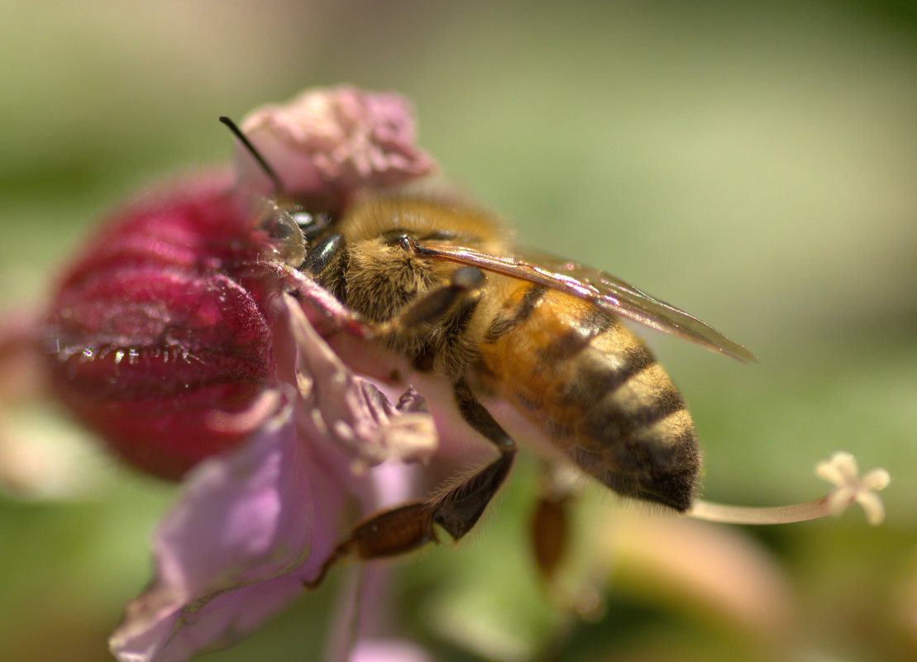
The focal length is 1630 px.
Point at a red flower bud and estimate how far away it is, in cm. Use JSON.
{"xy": [169, 326], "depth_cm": 4.2}
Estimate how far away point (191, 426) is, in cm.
4.2
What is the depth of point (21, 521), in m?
0.05
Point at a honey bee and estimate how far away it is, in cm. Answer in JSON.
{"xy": [503, 349], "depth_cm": 4.0}
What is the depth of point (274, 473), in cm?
3.6
